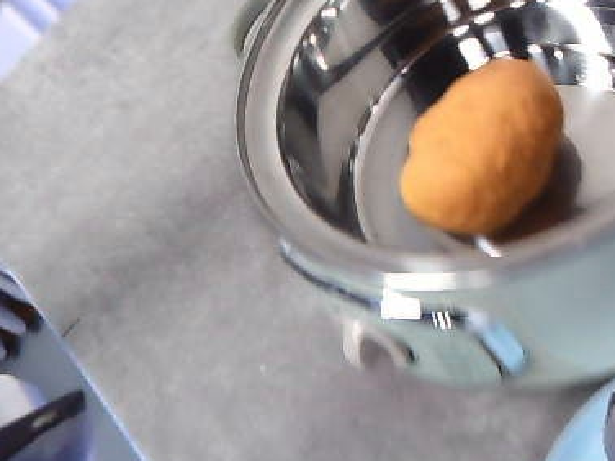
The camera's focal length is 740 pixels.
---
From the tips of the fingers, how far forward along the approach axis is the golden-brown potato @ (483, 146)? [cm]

roughly 20.8 cm

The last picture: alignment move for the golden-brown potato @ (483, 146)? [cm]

right 5.9 cm, up 0.5 cm

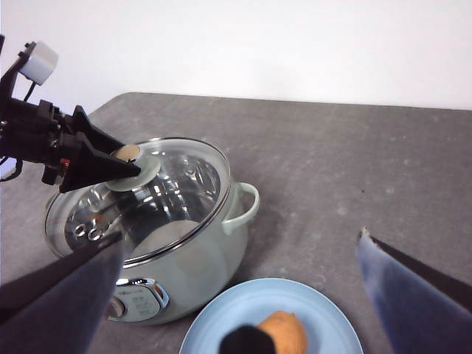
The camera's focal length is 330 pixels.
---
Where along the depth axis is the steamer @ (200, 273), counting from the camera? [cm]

roughly 38.8 cm

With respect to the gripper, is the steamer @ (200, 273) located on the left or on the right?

left

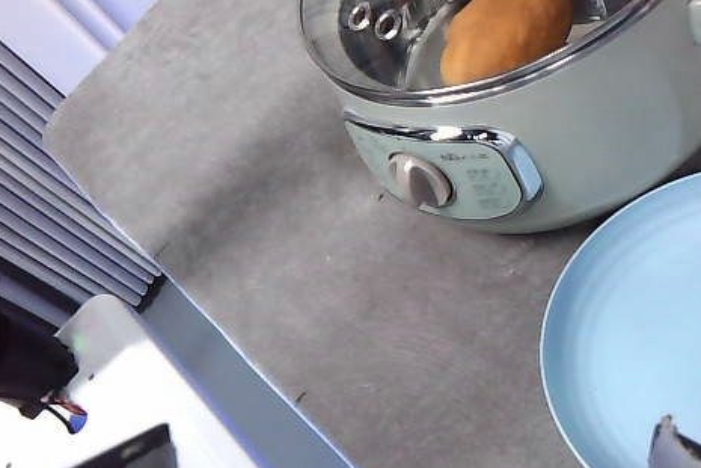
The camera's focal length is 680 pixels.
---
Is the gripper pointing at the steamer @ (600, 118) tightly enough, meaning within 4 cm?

no

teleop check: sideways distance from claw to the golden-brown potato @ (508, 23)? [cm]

right 5.2 cm

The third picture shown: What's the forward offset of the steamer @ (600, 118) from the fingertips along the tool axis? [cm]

roughly 22.9 cm

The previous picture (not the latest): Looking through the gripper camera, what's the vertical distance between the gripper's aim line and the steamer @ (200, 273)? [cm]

down 17.5 cm

